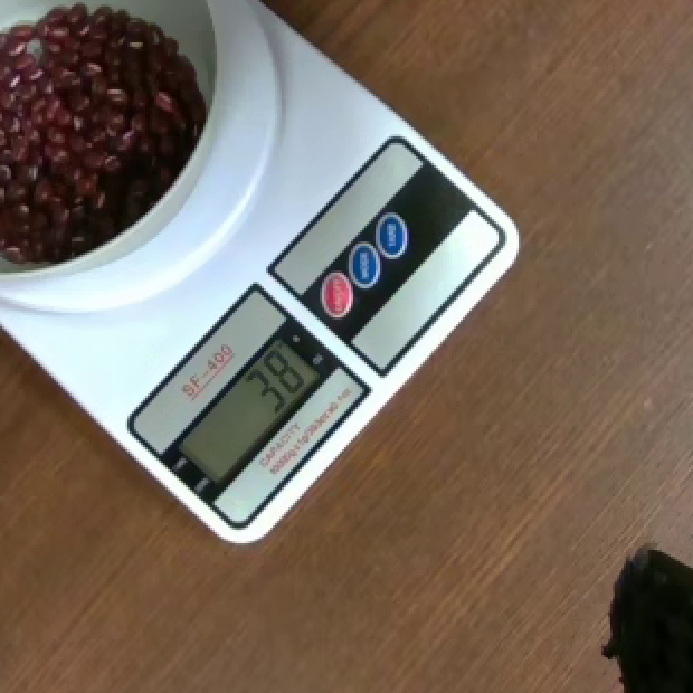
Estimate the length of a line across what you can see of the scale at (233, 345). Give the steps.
Real size: about 15.1 cm
Opposite edges: (81, 404), (362, 88)
Size in the image = sqrt((362 - 81)^2 + (404 - 88)^2) = 423 px
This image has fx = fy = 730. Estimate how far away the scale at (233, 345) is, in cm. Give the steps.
Distance from the camera = focal length * real size / size in the image = 730 * 15.1 / 423 = 26.1 cm
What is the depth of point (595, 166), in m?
0.276
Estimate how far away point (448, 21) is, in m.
0.288
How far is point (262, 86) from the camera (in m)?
0.252
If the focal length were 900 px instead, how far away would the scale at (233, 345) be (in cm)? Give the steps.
Distance from the camera = focal length * real size / size in the image = 900 * 15.1 / 423 = 32.1 cm
